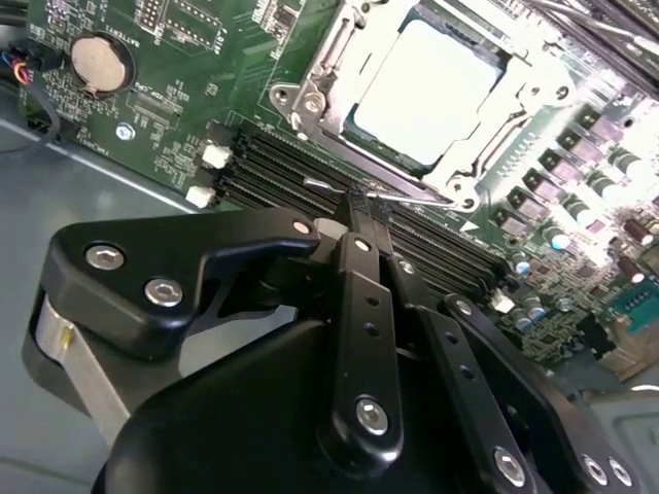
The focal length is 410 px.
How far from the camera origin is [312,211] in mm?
188

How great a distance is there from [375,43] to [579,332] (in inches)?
7.27

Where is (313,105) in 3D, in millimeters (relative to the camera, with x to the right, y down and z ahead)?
(-6, -54, 159)

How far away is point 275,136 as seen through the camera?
0.172 metres

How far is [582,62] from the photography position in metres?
0.150

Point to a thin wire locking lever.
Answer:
(413, 197)

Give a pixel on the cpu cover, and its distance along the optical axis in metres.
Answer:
(327,77), 0.153 metres

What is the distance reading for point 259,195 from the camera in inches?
7.29

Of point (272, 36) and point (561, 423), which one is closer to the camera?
point (561, 423)

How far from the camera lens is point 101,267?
7.0cm

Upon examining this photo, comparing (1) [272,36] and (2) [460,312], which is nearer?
(2) [460,312]

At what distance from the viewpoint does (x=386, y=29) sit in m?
0.141

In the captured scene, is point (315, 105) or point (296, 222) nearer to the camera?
point (296, 222)

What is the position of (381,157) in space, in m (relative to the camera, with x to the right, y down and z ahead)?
(0.022, -0.036, 0.170)

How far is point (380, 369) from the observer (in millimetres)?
73

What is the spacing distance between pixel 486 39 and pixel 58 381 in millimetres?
162

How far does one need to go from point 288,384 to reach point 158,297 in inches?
1.06

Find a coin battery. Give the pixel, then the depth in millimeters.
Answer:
(101, 62), 153 millimeters

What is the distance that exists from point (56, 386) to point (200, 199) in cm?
10.2

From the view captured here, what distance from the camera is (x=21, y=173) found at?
0.506ft
